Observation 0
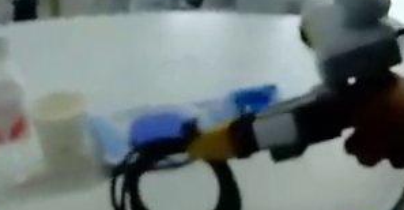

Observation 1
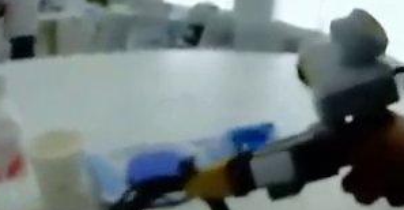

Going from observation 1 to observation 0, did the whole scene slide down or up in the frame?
up

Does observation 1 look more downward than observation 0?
no

